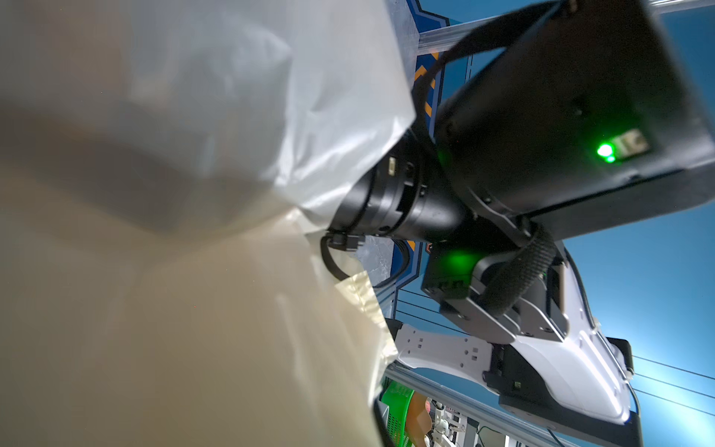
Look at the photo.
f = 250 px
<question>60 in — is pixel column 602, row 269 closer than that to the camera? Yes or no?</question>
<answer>Yes</answer>
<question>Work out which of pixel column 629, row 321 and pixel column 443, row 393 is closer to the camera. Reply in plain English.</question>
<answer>Between pixel column 443, row 393 and pixel column 629, row 321, the nearer to the camera turns out to be pixel column 629, row 321.</answer>
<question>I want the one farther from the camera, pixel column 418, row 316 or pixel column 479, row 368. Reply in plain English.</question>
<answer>Of pixel column 418, row 316 and pixel column 479, row 368, the camera is farther from pixel column 418, row 316.</answer>
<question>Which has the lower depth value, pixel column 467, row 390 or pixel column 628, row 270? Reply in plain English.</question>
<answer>Checking pixel column 467, row 390 against pixel column 628, row 270, the one with less depth is pixel column 628, row 270.</answer>
